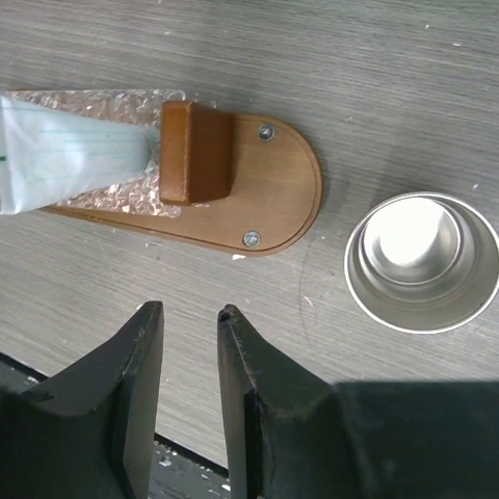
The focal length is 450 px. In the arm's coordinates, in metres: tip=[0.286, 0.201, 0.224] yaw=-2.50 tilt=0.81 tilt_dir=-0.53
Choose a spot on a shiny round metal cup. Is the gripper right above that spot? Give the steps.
Shiny round metal cup: pixel (423, 248)
Spot straight below the gripper: (289, 246)
Error right in the picture ≈ 0.088 m
Error up in the picture ≈ -0.001 m
Picture right, in the arm's axes = (cos(yaw), sin(yaw)) = (cos(-2.50), sin(-2.50)) = (-0.801, -0.598)
Picture up, in the arm's axes = (-sin(yaw), cos(yaw)) = (0.598, -0.801)
Move = error right × picture right + error up × picture up = 0.088 × (-0.801, -0.598) + (-0.001) × (0.598, -0.801) = (-0.071, -0.052) m
New position = tip + move = (0.286, 0.201) + (-0.071, -0.052) = (0.215, 0.149) m
Length of the move = √((-0.071)² + (-0.052)²) = 0.088 m
Lined up (within 0.02 m)? 0.088 ≥ 0.02, so no
